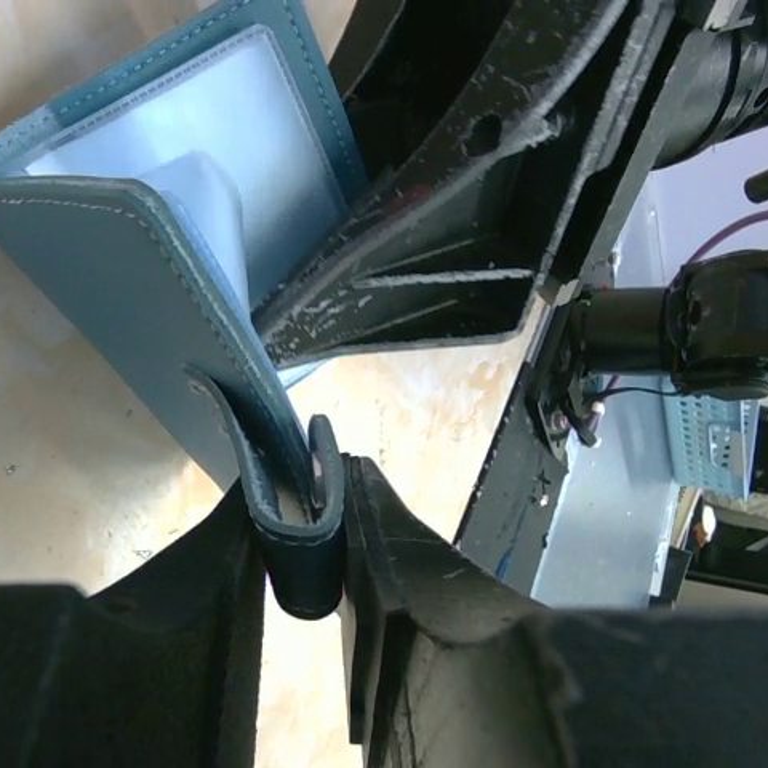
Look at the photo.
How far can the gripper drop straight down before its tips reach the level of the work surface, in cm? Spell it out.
six centimetres
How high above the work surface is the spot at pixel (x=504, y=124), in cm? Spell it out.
nine centimetres
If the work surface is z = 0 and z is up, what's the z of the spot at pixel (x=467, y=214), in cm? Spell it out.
eight centimetres
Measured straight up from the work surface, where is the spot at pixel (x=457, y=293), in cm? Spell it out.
seven centimetres
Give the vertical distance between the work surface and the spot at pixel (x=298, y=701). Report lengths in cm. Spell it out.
zero centimetres
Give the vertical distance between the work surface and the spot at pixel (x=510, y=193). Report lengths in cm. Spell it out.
eight centimetres
